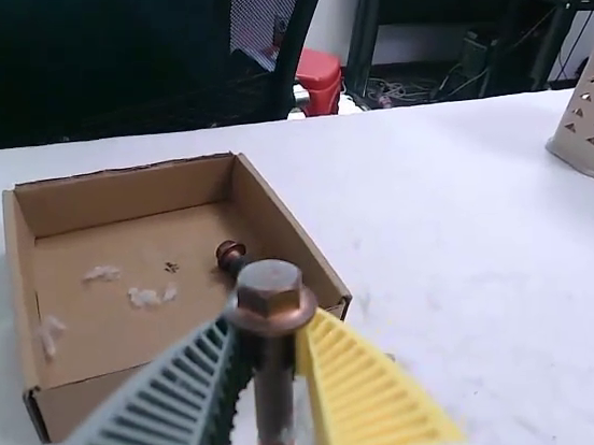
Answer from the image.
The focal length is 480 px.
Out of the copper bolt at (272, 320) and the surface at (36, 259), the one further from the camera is the surface at (36, 259).
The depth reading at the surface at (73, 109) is 61.8 cm.
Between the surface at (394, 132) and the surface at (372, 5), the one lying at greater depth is the surface at (372, 5).
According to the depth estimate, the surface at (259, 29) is 66.9 cm from the camera.
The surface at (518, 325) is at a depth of 31.7 cm.
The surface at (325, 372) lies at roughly 9.9 cm from the camera.
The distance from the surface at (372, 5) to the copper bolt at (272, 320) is 209.6 cm.
